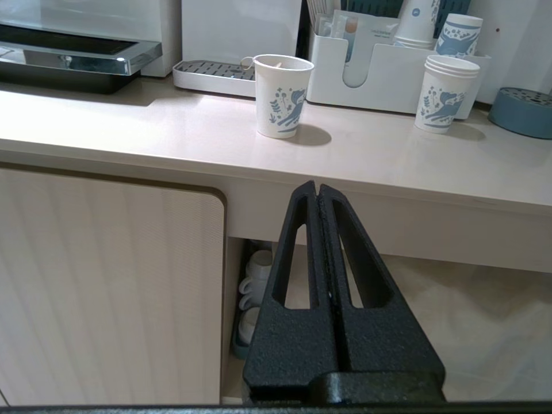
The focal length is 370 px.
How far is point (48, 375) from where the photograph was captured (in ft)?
2.151

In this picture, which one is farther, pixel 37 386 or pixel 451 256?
pixel 37 386

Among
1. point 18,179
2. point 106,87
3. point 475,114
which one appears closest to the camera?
point 18,179

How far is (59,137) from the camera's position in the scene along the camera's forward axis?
0.423 m

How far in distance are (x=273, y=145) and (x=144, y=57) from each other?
0.253 meters

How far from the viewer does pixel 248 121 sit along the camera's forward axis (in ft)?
1.725

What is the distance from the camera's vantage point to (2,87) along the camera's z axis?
53.3cm

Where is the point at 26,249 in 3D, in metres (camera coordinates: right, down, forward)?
(-0.323, 0.055, 0.490)

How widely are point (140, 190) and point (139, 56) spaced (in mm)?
226

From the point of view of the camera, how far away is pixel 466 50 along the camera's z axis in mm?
574

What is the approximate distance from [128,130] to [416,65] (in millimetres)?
429

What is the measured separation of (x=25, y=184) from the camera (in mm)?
434

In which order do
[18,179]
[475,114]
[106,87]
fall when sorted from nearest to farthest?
[18,179]
[106,87]
[475,114]

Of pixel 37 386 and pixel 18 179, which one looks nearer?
pixel 18 179

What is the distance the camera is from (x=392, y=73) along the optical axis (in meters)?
0.581

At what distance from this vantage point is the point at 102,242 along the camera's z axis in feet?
1.557

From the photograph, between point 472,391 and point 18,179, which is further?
point 472,391

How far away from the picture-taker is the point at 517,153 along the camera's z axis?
21.10 inches

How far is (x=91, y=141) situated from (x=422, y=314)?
2.002 feet

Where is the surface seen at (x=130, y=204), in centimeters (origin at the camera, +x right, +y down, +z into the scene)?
(-16.8, -0.3, 43.8)

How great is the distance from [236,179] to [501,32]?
21.58 inches

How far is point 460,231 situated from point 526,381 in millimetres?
460

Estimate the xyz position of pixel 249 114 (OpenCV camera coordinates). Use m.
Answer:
(-0.037, -0.135, 0.547)
